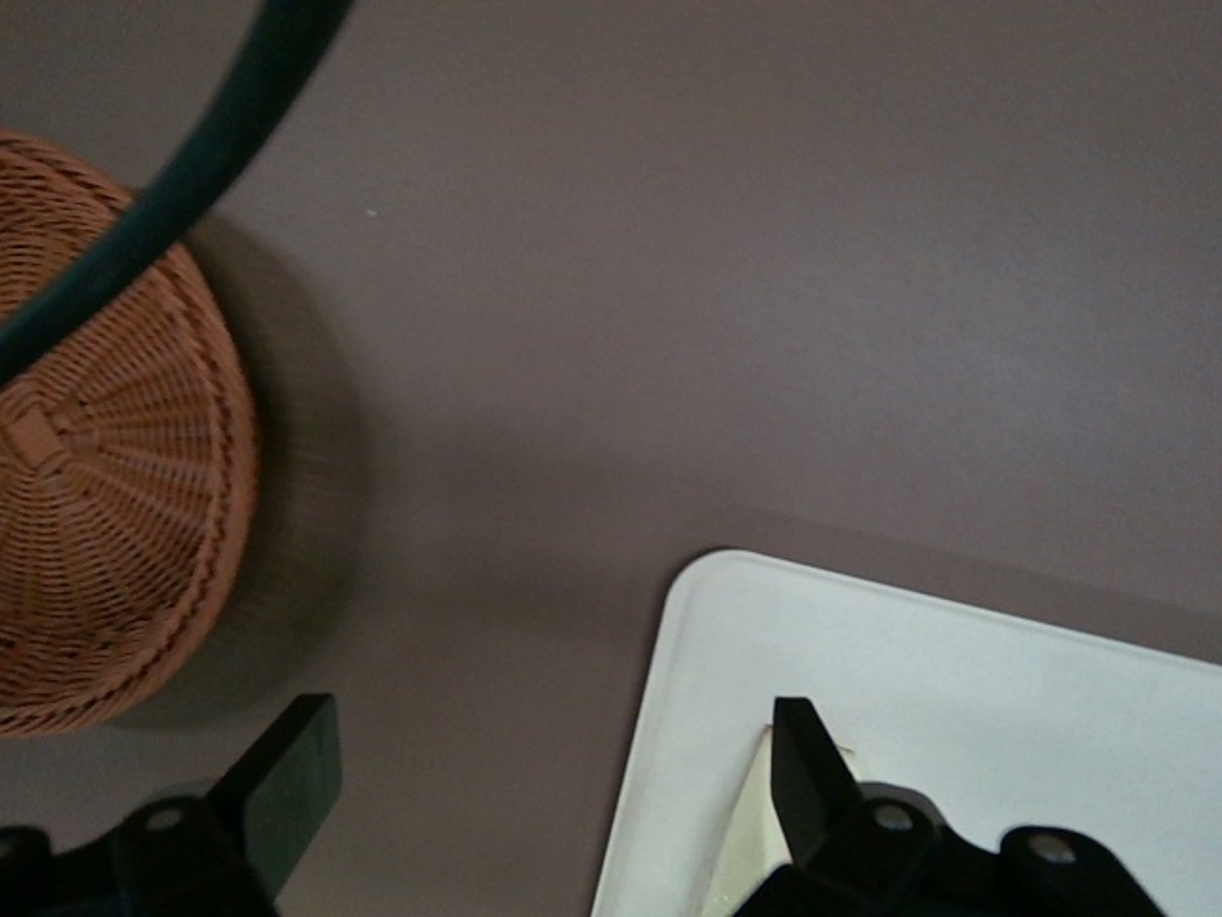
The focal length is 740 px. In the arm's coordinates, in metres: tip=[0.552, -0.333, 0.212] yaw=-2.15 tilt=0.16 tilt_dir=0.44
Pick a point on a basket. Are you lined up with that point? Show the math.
Basket: pixel (128, 449)
Where the gripper would land: (647, 539)
Gap right in the picture ≈ -0.269 m
Gap up in the picture ≈ 0.048 m
Picture right, in the arm's axes = (cos(yaw), sin(yaw)) = (cos(-2.15), sin(-2.15)) = (-0.547, -0.837)
Picture up, in the arm's axes = (-sin(yaw), cos(yaw)) = (0.837, -0.547)
Move = gap right × picture right + gap up × picture up = -0.269 × (-0.547, -0.837) + 0.048 × (0.837, -0.547) = (0.187, 0.199) m
New position = tip + move = (0.552, -0.333) + (0.187, 0.199) = (0.739, -0.134) m
Distance to move = √(0.187² + 0.199²) = 0.273 m
Lined up (within 0.02 m)? 0.273 ≥ 0.02, so no
